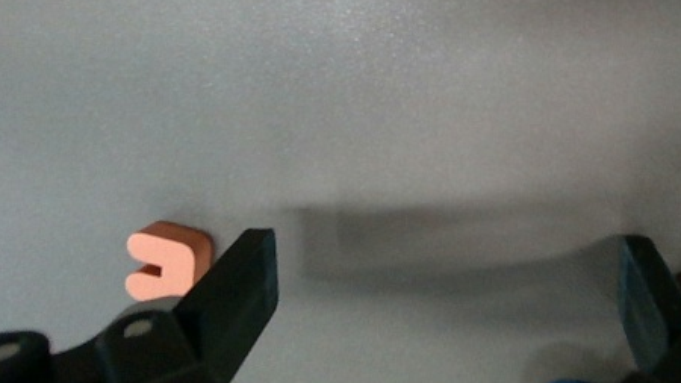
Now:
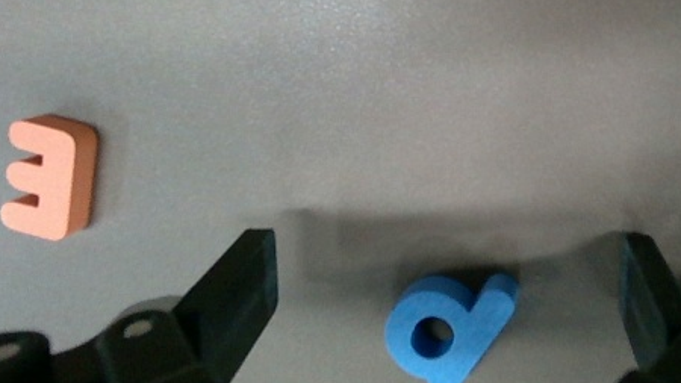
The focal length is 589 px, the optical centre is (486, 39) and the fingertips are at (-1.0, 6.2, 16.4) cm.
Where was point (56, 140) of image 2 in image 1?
[174, 251]
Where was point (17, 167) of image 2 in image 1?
[136, 278]
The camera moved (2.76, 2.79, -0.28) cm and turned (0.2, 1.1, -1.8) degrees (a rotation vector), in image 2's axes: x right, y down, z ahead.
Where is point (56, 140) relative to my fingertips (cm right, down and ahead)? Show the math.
Match in image 1: (174, 251)
Lens distortion: small
With the camera's turn undone = (174, 251) rotated by (-0.2, -1.1, 1.8) degrees = (152, 245)
Disparity in y = 245 − 140 = 105 px
Pixels from centre = 245 − 39 = 206 px
Depth = (focal length × move down − pixels from centre × move ahead) / disparity = (589 × 2.79 − 206 × (-0.28)) / 105 = (1643.31 − (-57.68)) / 105 = 1700.99 / 105 = 16.2 cm
Right of the camera ≈ -12.0 cm
Down from the camera ≈ 2.8 cm
From the fingertips = (right, down, depth) − fingertips = (-12.0, 2.8, 16.2) − (-1.0, 6.2, 16.4) = (-11.0, -3.4, -0.2) cm
Between the fingers? no
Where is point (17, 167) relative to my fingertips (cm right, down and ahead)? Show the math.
Match in image 1: (136, 278)
Lens distortion: small
With the camera's turn undone = (136, 278) rotated by (-0.2, -1.1, 1.8) degrees = (113, 272)
Disparity in y = 272 − 167 = 105 px
Pixels from centre = 272 − 39 = 233 px
Depth = (focal length × move down − pixels from centre × move ahead) / disparity = (589 × 2.79 − 233 × (-0.28)) / 105 = (1643.31 − (-65.24)) / 105 = 1708.55 / 105 = 16.3 cm
Right of the camera = (x − centre x) × depth / focal length = (17 − 486) × 16.3 / 589 = -13.0 cm
Down from the camera = (y − centre y) × depth / focal length = (167 − 39) × 16.3 / 589 = 3.5 cm
From the fingertips = (right, down, depth) − fingertips = (-13.0, 3.5, 16.3) − (-1.0, 6.2, 16.4) = (-12.0, -2.7, -0.1) cm
Between the fingers? no
